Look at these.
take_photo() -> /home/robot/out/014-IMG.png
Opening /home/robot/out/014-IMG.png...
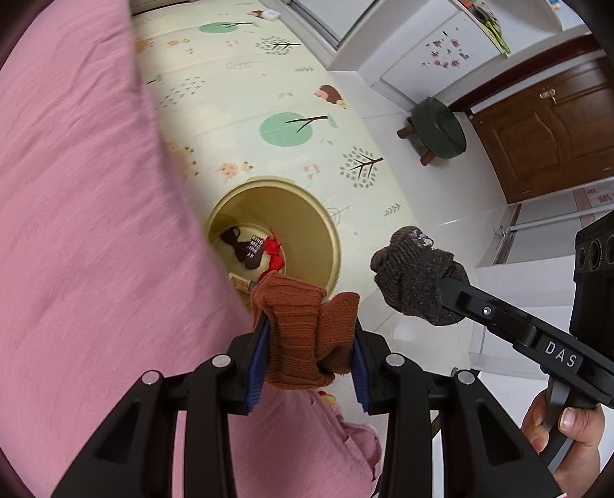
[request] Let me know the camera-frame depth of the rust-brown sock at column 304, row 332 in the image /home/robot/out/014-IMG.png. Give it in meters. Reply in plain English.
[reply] 0.10 m, roughly.
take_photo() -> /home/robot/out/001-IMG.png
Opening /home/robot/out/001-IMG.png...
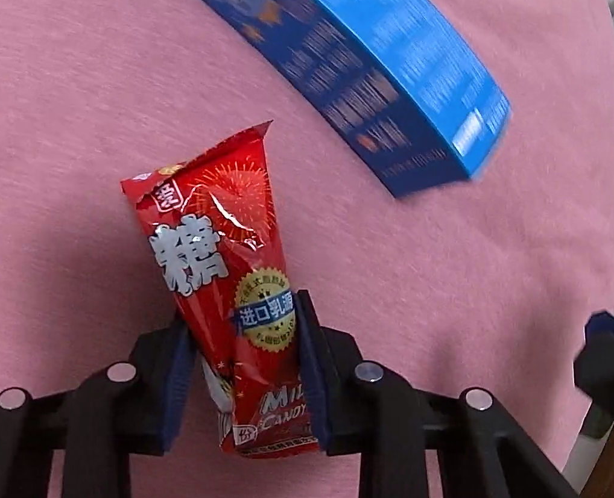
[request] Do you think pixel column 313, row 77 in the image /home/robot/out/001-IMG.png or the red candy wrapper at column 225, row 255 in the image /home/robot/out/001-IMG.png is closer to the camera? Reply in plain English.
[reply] The red candy wrapper at column 225, row 255 in the image /home/robot/out/001-IMG.png, it seems.
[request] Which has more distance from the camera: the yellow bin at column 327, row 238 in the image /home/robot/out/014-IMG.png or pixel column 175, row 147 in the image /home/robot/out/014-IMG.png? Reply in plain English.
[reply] pixel column 175, row 147 in the image /home/robot/out/014-IMG.png
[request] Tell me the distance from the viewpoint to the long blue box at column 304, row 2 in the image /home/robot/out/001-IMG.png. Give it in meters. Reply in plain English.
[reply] The depth is 0.09 m.
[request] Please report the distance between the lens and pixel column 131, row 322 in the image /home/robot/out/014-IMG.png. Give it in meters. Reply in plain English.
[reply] 0.14 m or so.
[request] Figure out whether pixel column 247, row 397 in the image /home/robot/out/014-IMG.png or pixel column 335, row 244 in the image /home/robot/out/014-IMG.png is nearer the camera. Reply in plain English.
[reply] The closer one is pixel column 247, row 397 in the image /home/robot/out/014-IMG.png.
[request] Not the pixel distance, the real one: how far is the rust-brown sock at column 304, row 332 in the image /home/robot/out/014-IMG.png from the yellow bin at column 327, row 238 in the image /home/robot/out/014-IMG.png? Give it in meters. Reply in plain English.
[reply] 0.44 m
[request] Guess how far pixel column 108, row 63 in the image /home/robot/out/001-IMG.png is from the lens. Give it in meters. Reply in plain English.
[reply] I'd estimate 0.10 m.
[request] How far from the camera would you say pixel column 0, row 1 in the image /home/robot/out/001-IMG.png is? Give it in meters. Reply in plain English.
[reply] It's 0.08 m away.
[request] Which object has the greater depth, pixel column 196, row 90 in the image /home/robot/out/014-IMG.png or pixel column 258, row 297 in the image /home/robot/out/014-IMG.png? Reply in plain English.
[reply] It would be pixel column 196, row 90 in the image /home/robot/out/014-IMG.png.
